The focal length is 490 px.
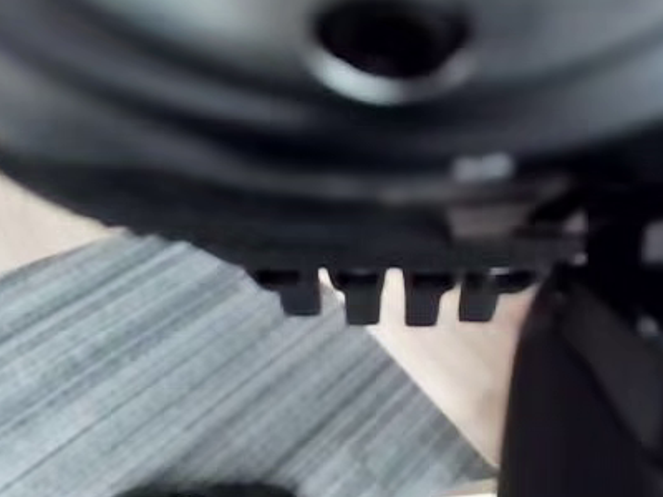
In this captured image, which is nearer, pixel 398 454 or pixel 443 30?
pixel 443 30

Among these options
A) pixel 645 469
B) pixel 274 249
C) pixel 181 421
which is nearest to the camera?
pixel 645 469

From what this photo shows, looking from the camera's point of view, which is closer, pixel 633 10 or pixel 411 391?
pixel 633 10

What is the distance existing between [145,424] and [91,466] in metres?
0.060

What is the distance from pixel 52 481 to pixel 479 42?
0.586 meters

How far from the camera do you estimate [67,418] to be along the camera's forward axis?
0.524 m

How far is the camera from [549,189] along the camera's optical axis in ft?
0.166

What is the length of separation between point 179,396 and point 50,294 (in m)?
0.178

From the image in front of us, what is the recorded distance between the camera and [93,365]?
21.76 inches

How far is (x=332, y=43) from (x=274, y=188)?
15 millimetres

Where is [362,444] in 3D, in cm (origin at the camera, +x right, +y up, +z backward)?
(3.4, -23.2, -55.3)

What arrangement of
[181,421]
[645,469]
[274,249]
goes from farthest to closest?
[181,421] > [274,249] > [645,469]

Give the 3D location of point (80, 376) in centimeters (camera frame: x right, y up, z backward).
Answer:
(-26.2, -13.8, -54.5)

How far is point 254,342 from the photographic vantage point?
1.942 ft

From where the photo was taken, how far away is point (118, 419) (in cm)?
53.0

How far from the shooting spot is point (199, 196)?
5.9 centimetres

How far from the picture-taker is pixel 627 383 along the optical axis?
0.045 metres

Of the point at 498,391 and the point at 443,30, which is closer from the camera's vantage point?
the point at 443,30

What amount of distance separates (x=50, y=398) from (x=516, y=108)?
0.596m

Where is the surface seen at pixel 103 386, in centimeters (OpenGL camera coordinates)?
(-24.0, -14.9, -54.3)

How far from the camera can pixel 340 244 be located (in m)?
0.067

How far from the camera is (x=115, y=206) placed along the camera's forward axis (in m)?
0.067

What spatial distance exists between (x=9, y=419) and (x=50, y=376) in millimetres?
53
